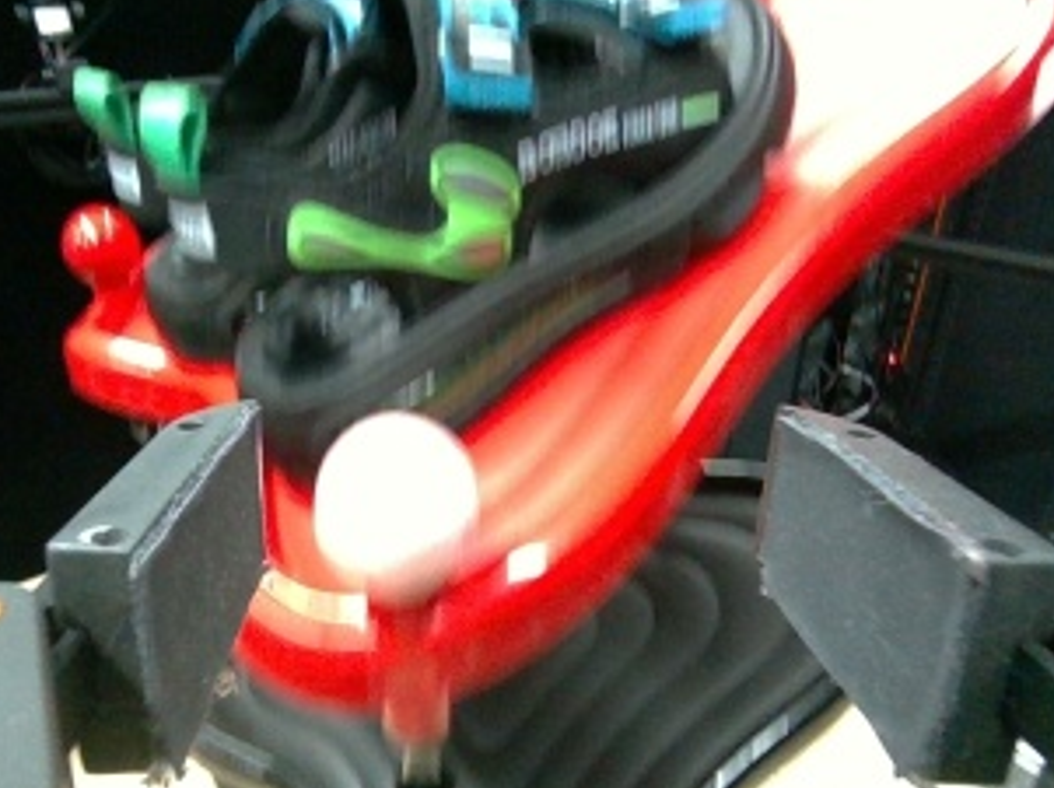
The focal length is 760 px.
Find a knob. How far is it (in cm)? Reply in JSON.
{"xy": [393, 499], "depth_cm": 14.2}
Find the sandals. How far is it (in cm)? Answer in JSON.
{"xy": [467, 166], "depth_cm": 17.1}
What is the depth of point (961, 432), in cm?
166.1
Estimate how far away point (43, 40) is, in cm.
101.5
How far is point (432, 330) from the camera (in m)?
0.185
